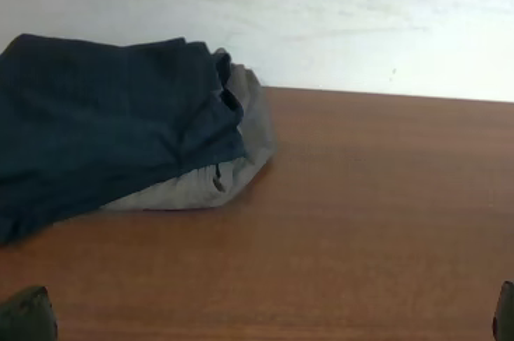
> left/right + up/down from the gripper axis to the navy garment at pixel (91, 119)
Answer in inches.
left by 6, then down by 3
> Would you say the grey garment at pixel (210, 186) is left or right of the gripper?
left
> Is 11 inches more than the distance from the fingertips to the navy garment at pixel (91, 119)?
no
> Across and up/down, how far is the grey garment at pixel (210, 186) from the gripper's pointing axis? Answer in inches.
left by 2, then down by 5
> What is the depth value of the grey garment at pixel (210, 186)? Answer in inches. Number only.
15
